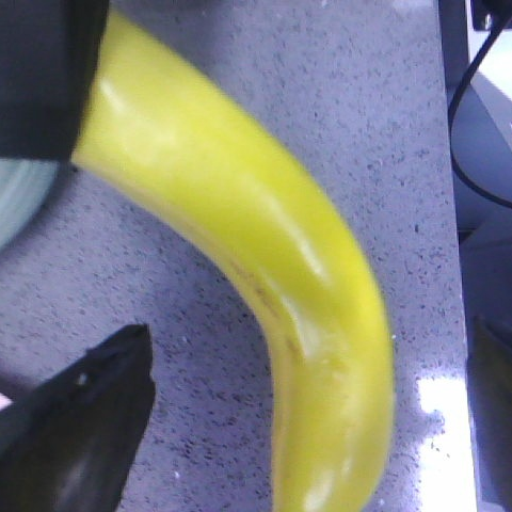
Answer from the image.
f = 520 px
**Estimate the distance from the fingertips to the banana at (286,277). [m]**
Around 0.034 metres to the banana at (286,277).

